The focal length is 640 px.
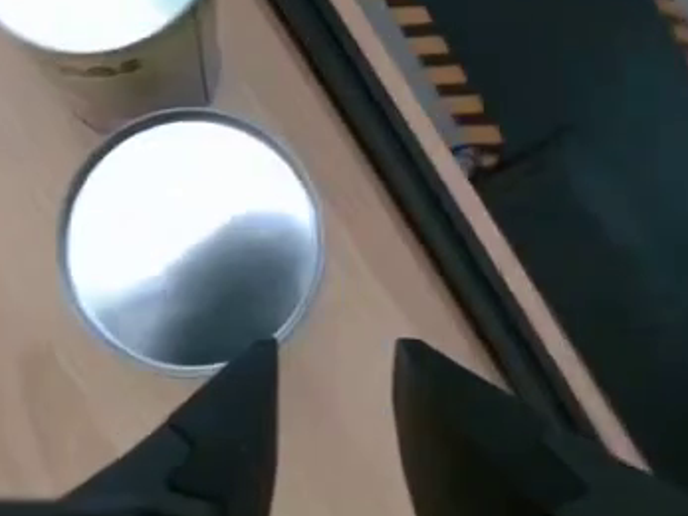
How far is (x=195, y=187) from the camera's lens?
6.34 inches

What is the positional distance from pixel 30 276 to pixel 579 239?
592 millimetres

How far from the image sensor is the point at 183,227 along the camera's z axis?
16.0 cm

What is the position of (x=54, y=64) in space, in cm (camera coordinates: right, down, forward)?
(-8.0, -5.3, 16.8)

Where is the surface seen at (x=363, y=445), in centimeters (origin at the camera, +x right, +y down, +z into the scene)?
(0.7, 7.6, 26.3)

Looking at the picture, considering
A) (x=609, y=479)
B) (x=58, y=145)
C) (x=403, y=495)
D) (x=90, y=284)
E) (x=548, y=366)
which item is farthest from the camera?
(x=548, y=366)

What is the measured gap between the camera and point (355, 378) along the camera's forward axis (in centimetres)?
26.4

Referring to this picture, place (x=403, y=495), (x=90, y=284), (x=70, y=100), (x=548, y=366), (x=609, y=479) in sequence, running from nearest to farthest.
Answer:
(x=609, y=479), (x=90, y=284), (x=70, y=100), (x=403, y=495), (x=548, y=366)

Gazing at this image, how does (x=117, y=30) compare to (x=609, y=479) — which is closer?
(x=609, y=479)

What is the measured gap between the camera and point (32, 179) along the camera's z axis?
9.52 inches

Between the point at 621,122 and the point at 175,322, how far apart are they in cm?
114.4

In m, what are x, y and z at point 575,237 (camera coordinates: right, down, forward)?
(0.241, -0.022, 0.702)

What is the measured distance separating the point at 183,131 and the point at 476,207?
6.93 inches

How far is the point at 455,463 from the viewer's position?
0.077 meters

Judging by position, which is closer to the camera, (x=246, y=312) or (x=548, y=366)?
(x=246, y=312)

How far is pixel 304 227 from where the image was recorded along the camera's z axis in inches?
6.51

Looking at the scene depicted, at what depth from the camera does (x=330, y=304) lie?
0.263 m

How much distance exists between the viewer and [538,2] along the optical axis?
3.695 ft

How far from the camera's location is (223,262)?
161 millimetres

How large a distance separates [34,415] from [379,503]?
0.466 ft

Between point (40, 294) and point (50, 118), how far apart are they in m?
0.071

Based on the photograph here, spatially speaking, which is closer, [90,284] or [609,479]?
[609,479]

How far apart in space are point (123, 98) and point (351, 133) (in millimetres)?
109
